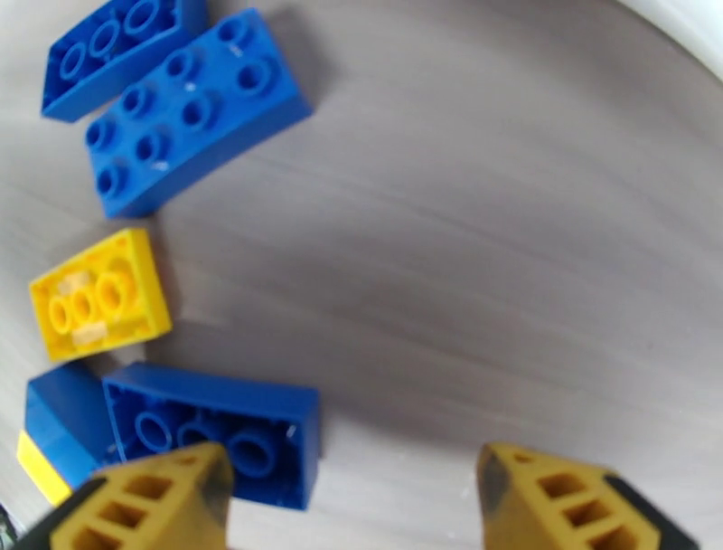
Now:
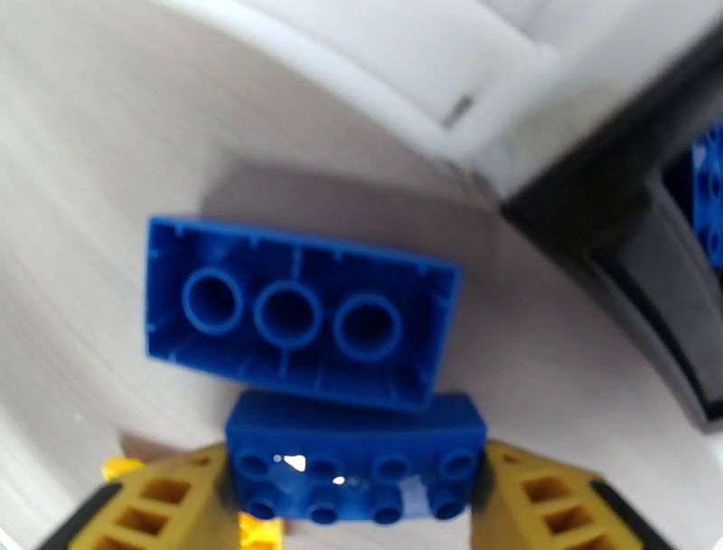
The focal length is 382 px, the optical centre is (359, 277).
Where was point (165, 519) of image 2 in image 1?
on the gripper
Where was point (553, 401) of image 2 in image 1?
[376, 31]
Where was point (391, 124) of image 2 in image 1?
out of view
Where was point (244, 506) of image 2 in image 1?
on the gripper
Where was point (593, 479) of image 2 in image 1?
on the gripper
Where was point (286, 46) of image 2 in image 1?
out of view
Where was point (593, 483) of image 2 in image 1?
on the gripper
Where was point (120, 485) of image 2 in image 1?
on the gripper
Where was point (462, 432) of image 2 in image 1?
moved
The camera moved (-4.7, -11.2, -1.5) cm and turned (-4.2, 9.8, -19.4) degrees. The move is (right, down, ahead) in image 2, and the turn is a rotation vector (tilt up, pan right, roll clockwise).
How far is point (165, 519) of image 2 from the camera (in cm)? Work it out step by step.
In image 1: it moves with the camera, so can't triangulate
Estimated depth ≈ 5.5 cm
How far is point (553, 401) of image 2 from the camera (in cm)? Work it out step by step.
In image 1: (376, 31)
Lens distortion: too large to triangulate
Estimated depth ≈ 10.2 cm
